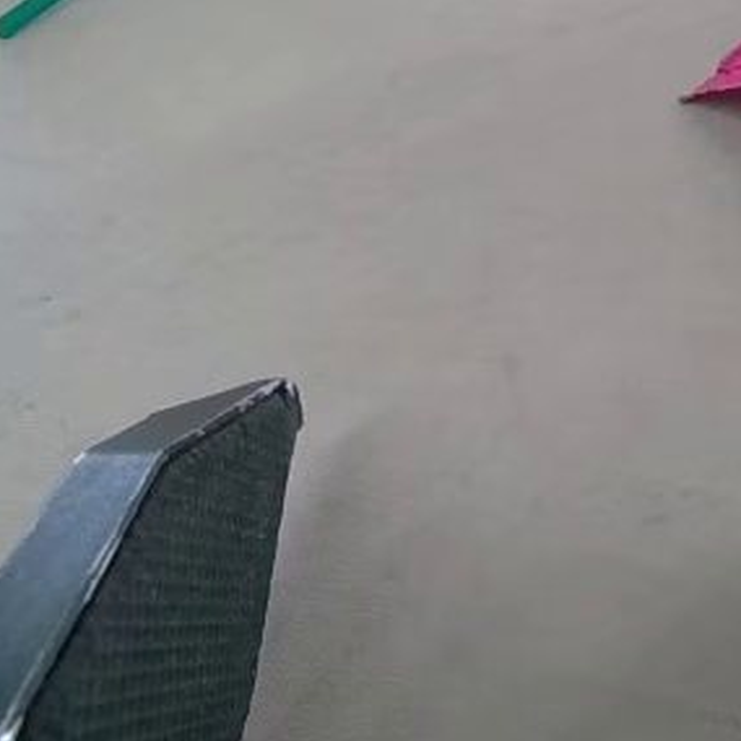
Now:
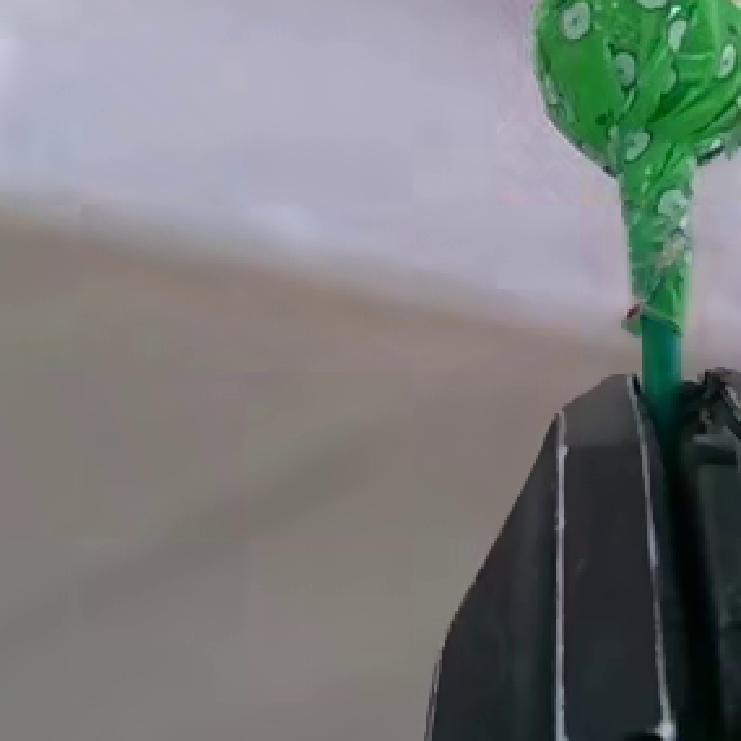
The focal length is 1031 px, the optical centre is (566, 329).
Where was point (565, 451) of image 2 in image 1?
on the gripper
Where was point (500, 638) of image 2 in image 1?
on the gripper
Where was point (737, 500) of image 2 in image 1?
on the gripper
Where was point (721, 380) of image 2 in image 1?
on the gripper
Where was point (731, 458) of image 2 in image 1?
on the gripper
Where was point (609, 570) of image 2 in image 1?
on the gripper
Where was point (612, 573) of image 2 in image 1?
on the gripper
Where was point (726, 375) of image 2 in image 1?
on the gripper
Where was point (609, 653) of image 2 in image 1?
on the gripper
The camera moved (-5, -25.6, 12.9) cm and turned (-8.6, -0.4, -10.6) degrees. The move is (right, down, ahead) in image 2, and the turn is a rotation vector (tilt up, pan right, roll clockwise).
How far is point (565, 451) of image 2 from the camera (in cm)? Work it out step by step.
In image 1: it moves with the camera, so can't triangulate
Depth by eye ≈ 8.0 cm
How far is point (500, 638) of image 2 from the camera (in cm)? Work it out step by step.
In image 1: it moves with the camera, so can't triangulate
Depth by eye ≈ 6.2 cm
